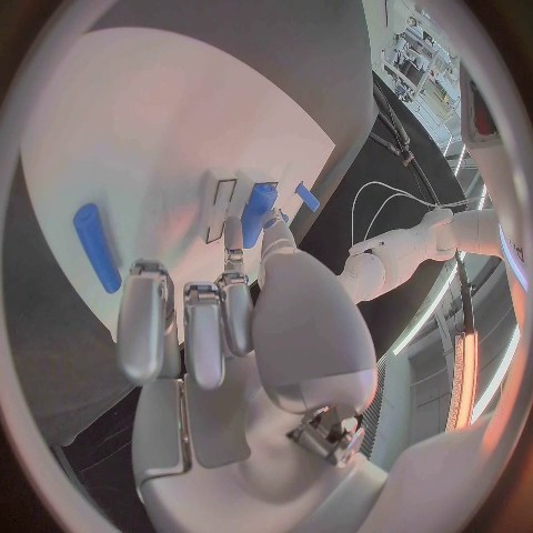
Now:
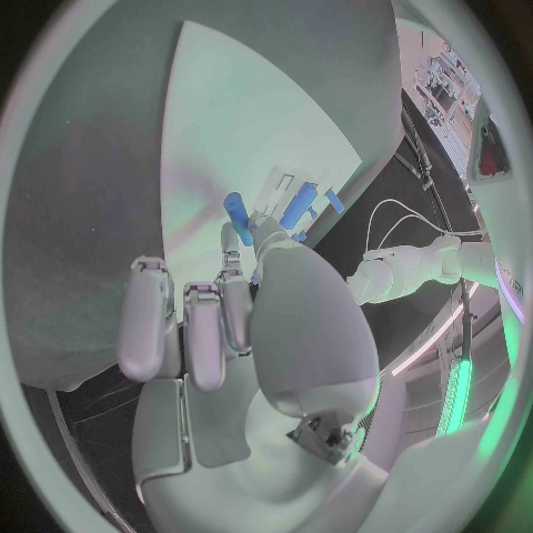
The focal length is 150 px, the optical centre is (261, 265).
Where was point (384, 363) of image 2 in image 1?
[384, 347]
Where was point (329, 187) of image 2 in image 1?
[298, 182]
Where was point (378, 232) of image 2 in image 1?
[362, 220]
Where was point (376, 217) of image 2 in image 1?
[359, 203]
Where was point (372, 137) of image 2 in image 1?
[343, 115]
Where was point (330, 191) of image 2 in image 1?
[300, 187]
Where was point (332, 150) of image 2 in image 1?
[293, 135]
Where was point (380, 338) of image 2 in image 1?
[376, 325]
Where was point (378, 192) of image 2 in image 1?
[357, 177]
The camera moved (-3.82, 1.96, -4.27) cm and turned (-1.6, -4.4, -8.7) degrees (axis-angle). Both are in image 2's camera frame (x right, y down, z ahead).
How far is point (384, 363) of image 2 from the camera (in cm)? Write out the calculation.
In image 1: (384, 347)
Lens distortion: too large to triangulate
Depth by eye ≈ 82.5 cm
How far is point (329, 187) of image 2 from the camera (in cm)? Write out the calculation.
In image 1: (298, 182)
Lens distortion: too large to triangulate
Depth by eye ≈ 26.9 cm
